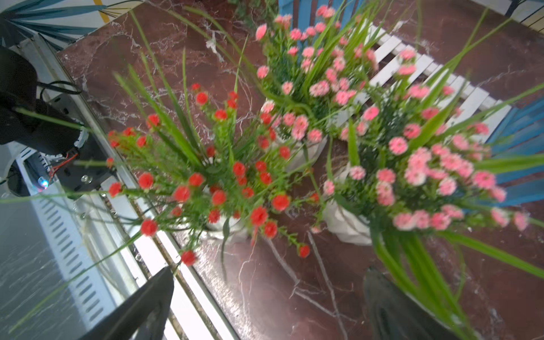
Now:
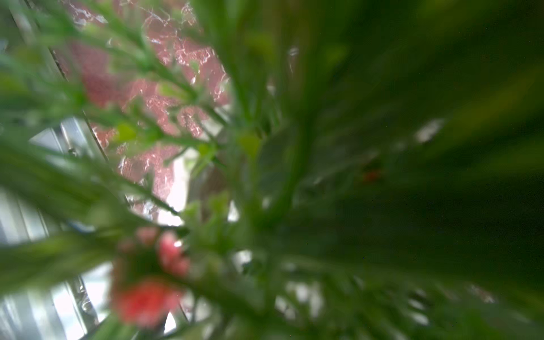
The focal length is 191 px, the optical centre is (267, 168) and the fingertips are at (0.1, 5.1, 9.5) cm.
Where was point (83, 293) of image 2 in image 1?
[136, 253]
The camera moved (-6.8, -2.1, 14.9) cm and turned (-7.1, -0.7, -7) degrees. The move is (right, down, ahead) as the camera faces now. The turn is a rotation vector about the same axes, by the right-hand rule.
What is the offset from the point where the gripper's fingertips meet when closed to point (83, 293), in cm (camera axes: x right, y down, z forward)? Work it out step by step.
Same point in image 1: (136, 253)
Lens distortion: small
Without the rotation = (136, 253) rotated by (7.1, 0.7, 7) degrees = (137, 210)
Shift in y = 210 - 293 = -83 px
Pixels from centre = 210 - 168 = 42 px
Depth = (focal length * move down - pixels from centre * move ahead) / shift = (191 * (-2.1) - 42 * 14.9) / (-83) = (-401.1 - 625.8) / (-83) = -1026.9 / (-83) = 12.4 cm
Right of the camera: about -12.0 cm
Down from the camera: about 7.6 cm
From the fingertips = (right, down, depth) - fingertips = (-12.0, 7.6, 12.4) - (0.1, 5.1, 9.5) = (-12.1, 2.5, 2.9) cm
Between the fingers? no
